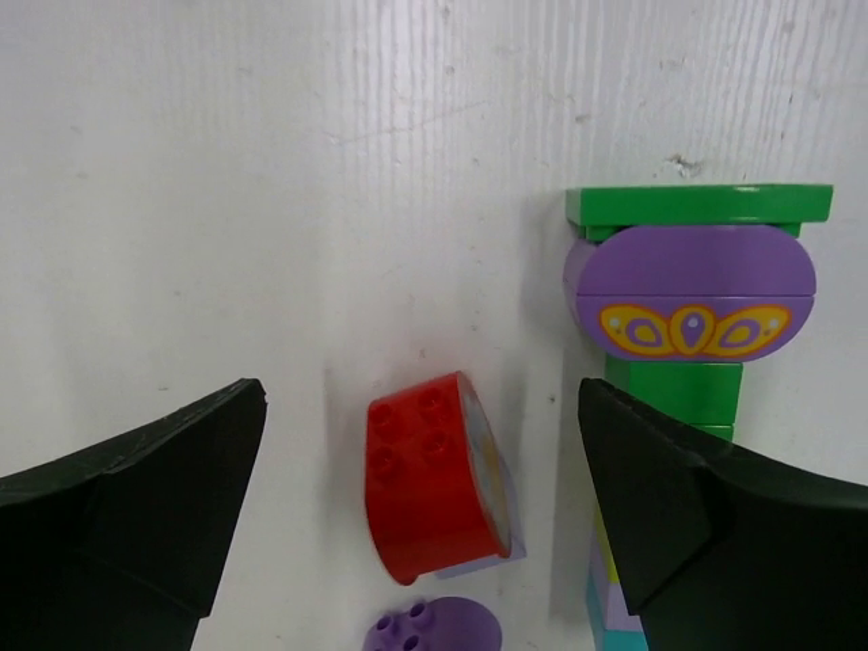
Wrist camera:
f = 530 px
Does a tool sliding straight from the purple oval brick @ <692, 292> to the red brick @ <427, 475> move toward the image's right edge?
No.
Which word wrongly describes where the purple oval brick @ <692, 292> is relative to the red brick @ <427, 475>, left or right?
Left.
